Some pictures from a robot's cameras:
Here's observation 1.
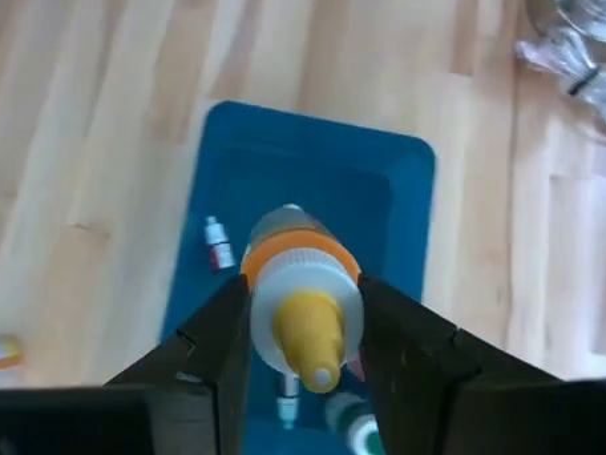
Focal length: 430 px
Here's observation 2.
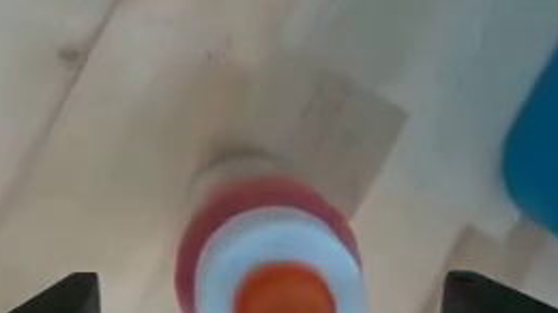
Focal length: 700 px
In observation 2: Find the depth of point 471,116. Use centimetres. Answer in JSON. {"answer_cm": 20.8}
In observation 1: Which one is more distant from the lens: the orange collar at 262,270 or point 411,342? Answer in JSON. {"answer": "orange collar at 262,270"}
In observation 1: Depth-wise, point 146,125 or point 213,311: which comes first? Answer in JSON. {"answer": "point 213,311"}
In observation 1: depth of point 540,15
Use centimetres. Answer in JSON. {"answer_cm": 45.3}
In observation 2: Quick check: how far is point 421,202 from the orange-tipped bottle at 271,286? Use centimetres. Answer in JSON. {"answer_cm": 11.4}
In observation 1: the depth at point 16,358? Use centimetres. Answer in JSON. {"answer_cm": 32.7}
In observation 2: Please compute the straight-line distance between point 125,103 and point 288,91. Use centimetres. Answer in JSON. {"answer_cm": 4.6}
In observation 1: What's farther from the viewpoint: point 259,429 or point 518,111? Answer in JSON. {"answer": "point 518,111"}
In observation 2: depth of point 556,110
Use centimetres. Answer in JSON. {"answer_cm": 18.9}
